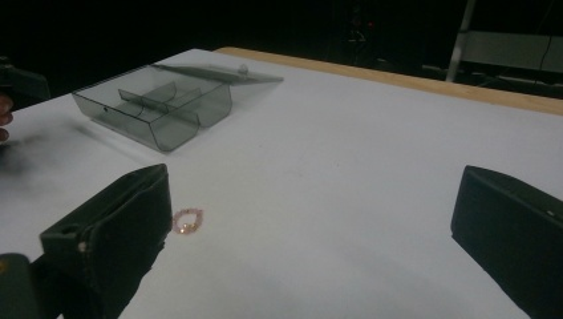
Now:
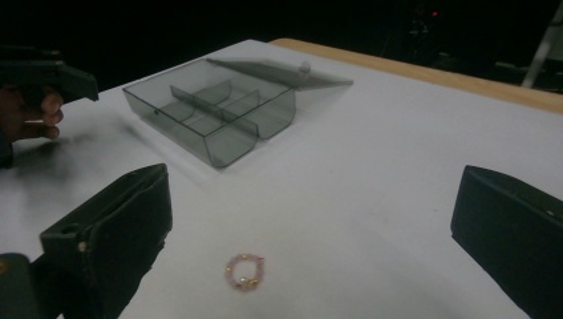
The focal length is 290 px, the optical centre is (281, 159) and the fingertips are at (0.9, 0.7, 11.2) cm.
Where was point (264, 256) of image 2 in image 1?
[203, 209]
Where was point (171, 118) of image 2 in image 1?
[119, 112]
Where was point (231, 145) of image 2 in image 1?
[175, 132]
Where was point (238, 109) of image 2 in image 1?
[179, 103]
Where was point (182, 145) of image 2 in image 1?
[132, 138]
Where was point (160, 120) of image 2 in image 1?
[109, 117]
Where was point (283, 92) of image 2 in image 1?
[218, 86]
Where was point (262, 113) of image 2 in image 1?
[201, 106]
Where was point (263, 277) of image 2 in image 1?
[202, 222]
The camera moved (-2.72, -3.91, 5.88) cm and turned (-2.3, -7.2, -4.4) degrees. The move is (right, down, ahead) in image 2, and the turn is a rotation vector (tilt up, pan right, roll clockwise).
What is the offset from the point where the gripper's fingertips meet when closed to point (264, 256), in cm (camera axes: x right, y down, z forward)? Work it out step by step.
Same point in image 1: (203, 209)
Lens distortion: small
Without the rotation = (203, 209) rotated by (2.3, 7.2, 4.4) degrees = (238, 191)
Parallax in y = 191 - 256 = -65 px
Pixels from centre = 191 - 159 = 32 px
Depth = (focal length * move down - pixels from centre * move ahead) / parallax = (290 * (-3.91) - 32 * 5.88) / (-65) = (-1133.9 - 188.16) / (-65) = -1322.06 / (-65) = 20.3 cm
Right of the camera = (x - centre x) * depth / focal length = (264 - 281) * 20.3 / 290 = -1.2 cm
Down from the camera = (y - centre y) * depth / focal length = (256 - 159) * 20.3 / 290 = 6.8 cm
From the fingertips = (right, down, depth) - fingertips = (-1.2, 6.8, 20.3) - (0.9, 0.7, 11.2) = (-2.1, 6.1, 9.1) cm
If I closed now, would that point be between the fingertips? no
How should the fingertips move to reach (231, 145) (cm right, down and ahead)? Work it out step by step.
Same point in image 1: (175, 132)
Lens distortion: small
Without the rotation = (175, 132) rotated by (2.3, 7.2, 4.4) degrees = (217, 115)
Parallax in y = 115 - 145 = -30 px
Pixels from centre = 115 - 159 = -44 px
Depth = (focal length * move down - pixels from centre * move ahead) / parallax = (290 * (-3.91) - (-44) * 5.88) / (-30) = (-1133.9 - (-258.72)) / (-30) = -875.18 / (-30) = 29.2 cm
Right of the camera = (x - centre x) * depth / focal length = (231 - 281) * 29.2 / 290 = -5.0 cm
Down from the camera = (y - centre y) * depth / focal length = (145 - 159) * 29.2 / 290 = -1.4 cm
From the fingertips = (right, down, depth) - fingertips = (-5.0, -1.4, 29.2) - (0.9, 0.7, 11.2) = (-5.9, -2.1, 18.0) cm
If I closed now, would that point be between the fingertips? no
